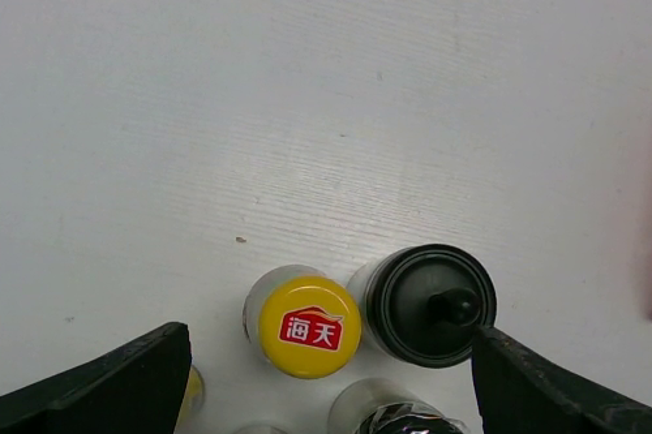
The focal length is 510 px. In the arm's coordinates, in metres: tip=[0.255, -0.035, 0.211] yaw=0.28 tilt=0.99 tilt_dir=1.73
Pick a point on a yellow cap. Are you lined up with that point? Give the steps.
Yellow cap: pixel (311, 322)
Going straight down, the gripper lands at: (322, 335)
Error right in the image ≈ -0.004 m
Error up in the image ≈ 0.004 m
Image right, in the arm's axes = (cos(yaw), sin(yaw)) = (cos(0.28), sin(0.28)) = (0.961, 0.276)
Image up, in the arm's axes = (-sin(yaw), cos(yaw)) = (-0.276, 0.961)
Move = error right × image right + error up × image up = -0.004 × (0.961, 0.276) + 0.004 × (-0.276, 0.961) = (-0.005, 0.003) m
New position = tip + move = (0.255, -0.035) + (-0.005, 0.003) = (0.250, -0.032) m
Length of the move = √((-0.005)² + 0.003²) = 0.006 m
Lined up (within 0.02 m)? 0.006 < 0.02, so yes
